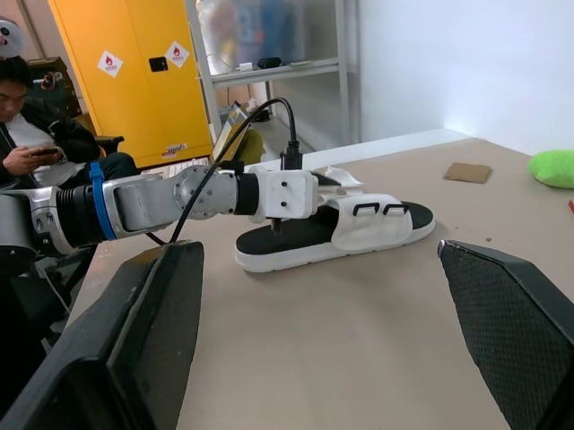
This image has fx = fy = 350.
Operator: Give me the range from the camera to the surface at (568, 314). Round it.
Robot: 6 cm from the camera.
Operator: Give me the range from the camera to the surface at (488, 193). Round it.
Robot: 54 cm from the camera.
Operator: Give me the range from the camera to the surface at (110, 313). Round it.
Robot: 6 cm from the camera.
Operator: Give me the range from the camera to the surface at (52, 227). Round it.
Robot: 31 cm from the camera.
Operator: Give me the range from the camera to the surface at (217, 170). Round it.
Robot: 36 cm from the camera.
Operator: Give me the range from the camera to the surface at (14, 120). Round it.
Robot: 108 cm from the camera.
